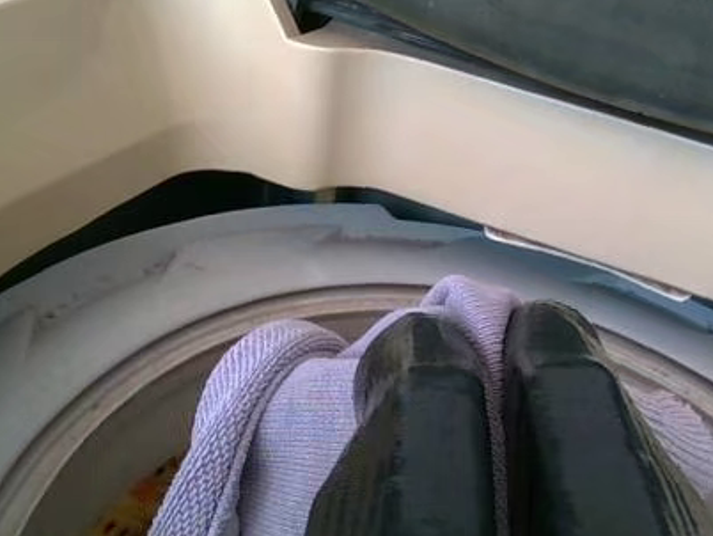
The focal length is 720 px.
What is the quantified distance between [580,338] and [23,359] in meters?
0.248

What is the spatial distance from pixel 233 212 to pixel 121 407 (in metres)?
0.138

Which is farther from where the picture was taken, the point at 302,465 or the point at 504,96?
the point at 504,96

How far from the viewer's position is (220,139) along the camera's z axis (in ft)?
1.139

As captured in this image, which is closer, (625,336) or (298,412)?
(298,412)

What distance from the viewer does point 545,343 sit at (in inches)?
3.24

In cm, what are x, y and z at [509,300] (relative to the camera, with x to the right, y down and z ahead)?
(2.2, 0.5, 10.0)

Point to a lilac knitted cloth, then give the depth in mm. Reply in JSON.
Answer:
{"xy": [252, 460], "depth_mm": 99}

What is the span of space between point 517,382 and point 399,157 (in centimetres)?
29.3

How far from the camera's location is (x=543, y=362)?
0.076 m

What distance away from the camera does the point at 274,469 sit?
0.319 ft

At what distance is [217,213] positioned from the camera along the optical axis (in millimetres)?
400

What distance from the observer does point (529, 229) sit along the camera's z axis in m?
0.363

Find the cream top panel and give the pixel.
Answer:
(121, 66)

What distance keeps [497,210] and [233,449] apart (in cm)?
28.6

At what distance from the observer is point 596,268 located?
392 millimetres

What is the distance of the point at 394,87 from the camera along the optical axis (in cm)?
34.4

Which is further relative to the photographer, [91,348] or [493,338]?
[91,348]

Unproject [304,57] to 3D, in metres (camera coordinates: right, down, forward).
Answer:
(-0.023, -0.094, 0.329)
